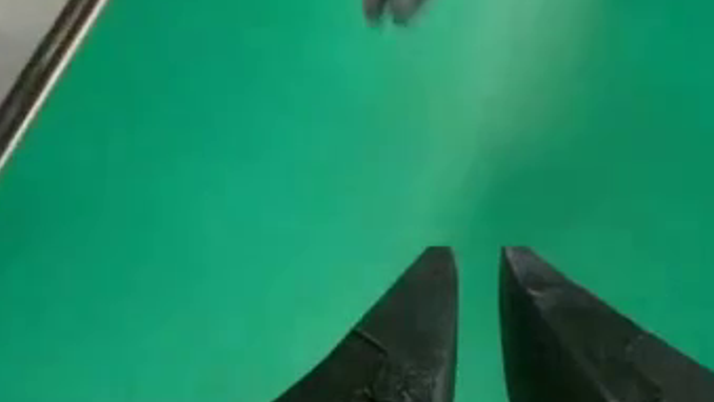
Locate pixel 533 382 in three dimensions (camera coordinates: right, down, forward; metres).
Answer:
(0.022, 0.023, 0.085)

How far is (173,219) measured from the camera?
0.39m

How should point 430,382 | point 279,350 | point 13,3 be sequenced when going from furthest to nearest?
point 13,3 → point 279,350 → point 430,382

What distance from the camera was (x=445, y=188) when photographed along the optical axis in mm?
371

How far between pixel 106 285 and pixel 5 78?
163mm

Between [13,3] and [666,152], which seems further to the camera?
[13,3]

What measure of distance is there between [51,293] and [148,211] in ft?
0.21

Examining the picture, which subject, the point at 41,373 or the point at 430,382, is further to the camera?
the point at 41,373

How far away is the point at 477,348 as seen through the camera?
13.21 inches

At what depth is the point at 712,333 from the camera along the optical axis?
31.8 cm

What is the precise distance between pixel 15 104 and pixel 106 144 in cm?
6.9

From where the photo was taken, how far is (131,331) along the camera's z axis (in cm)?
36.8

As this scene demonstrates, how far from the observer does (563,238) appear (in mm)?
349

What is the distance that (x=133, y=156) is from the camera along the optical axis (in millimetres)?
411

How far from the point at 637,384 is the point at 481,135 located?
324mm

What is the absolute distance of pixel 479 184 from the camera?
0.37 metres

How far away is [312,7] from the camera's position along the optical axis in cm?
43.3

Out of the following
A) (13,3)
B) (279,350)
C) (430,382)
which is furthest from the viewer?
(13,3)

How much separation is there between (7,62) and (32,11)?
0.132ft

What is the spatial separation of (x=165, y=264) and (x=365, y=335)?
0.32 metres

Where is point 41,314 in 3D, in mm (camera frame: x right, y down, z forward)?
(-166, 60, 381)

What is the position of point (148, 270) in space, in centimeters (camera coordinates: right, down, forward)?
(-11.1, 3.7, 38.1)
